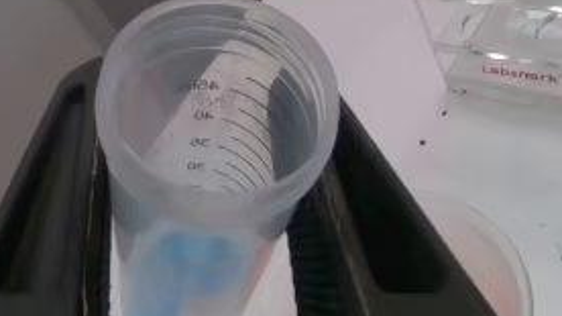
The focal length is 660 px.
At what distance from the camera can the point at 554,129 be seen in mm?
353

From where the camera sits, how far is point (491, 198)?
342 mm

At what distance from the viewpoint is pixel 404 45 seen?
42.5 cm

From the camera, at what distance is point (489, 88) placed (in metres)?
0.368

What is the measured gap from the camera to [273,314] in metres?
0.344

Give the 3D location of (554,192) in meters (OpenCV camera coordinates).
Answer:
(0.120, 0.015, 0.334)

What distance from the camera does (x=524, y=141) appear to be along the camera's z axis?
0.355 m

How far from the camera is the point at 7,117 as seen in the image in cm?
104.5

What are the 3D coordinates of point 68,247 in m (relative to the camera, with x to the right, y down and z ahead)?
(-0.027, 0.011, 0.080)

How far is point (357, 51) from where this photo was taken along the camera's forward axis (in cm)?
43.8

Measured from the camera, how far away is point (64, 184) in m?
0.089
